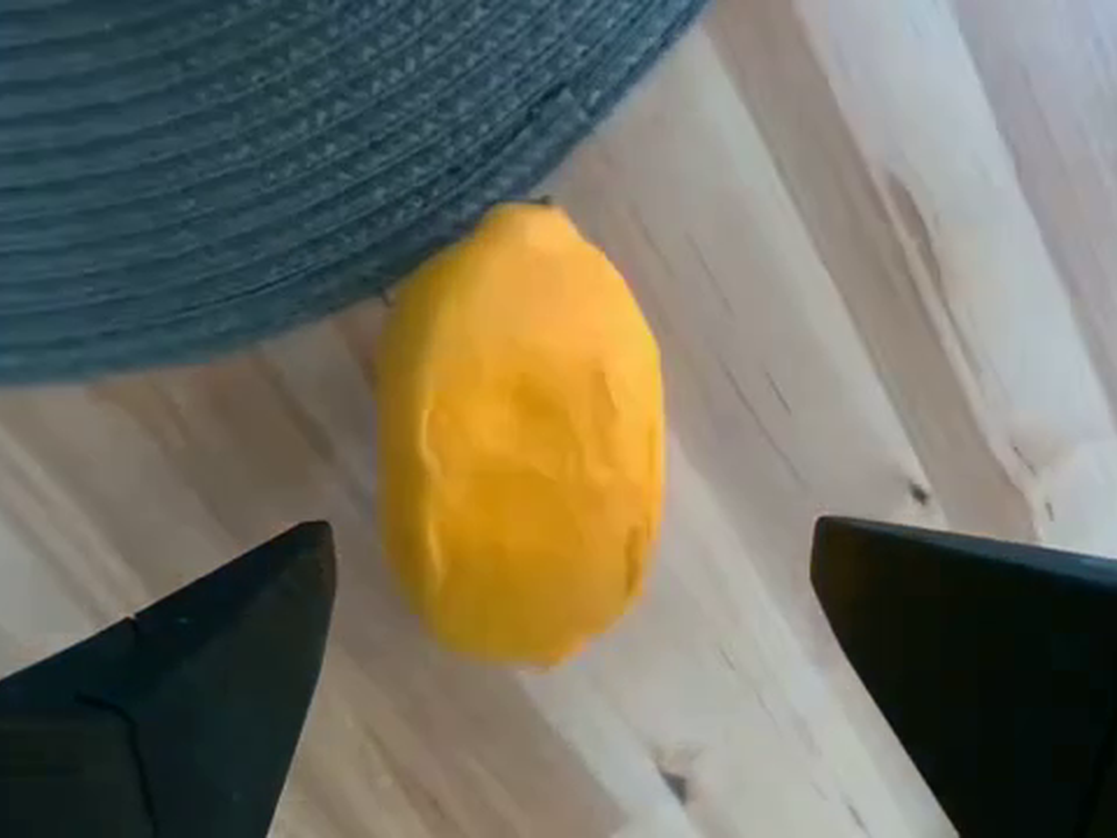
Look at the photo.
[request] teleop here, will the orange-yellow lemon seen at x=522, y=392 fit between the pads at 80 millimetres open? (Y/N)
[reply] Y.
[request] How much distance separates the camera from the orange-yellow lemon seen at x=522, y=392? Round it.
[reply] Depth: 11 centimetres.
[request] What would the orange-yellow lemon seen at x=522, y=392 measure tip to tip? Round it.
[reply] 7 centimetres, roughly.
